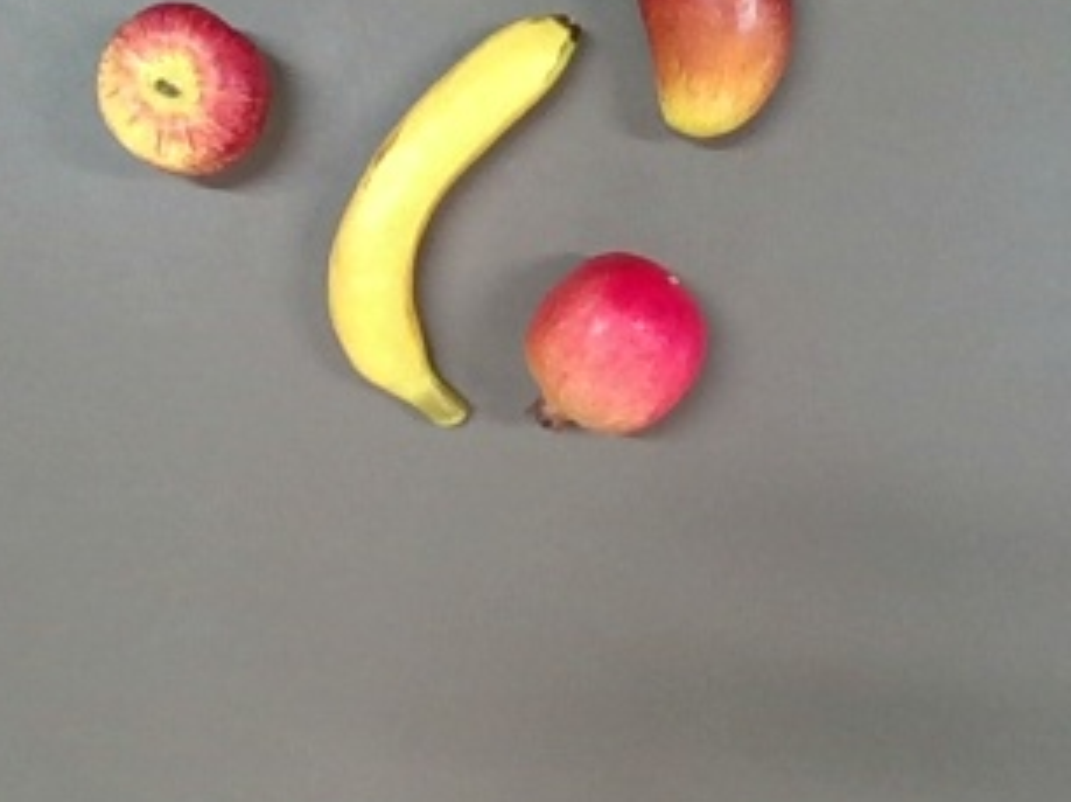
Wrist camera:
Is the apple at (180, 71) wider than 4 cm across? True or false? True.
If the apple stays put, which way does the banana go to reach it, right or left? left
